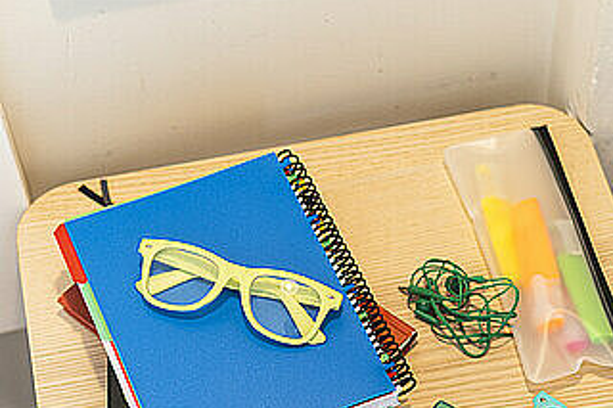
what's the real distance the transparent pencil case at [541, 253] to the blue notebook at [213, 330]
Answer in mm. 253 mm
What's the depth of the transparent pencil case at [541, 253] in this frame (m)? 1.500 m
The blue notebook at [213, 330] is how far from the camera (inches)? 55.5 in
